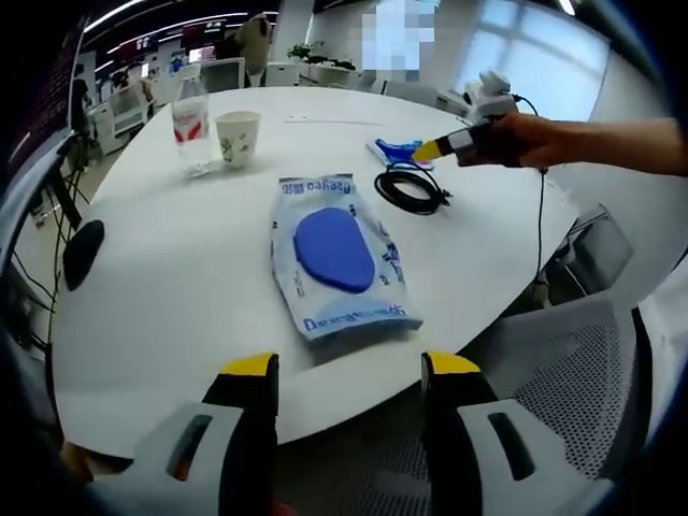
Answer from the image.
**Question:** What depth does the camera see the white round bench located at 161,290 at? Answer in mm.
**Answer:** 158 millimeters or so.

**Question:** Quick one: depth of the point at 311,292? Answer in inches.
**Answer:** It's about 7.5 inches away.

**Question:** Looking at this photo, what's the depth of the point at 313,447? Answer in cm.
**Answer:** 11.9 centimeters, roughly.

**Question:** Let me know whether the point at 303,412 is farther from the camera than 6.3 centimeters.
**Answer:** Yep

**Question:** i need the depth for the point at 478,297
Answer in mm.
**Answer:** The depth is 238 millimeters.

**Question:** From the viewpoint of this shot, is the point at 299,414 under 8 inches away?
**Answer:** Yep

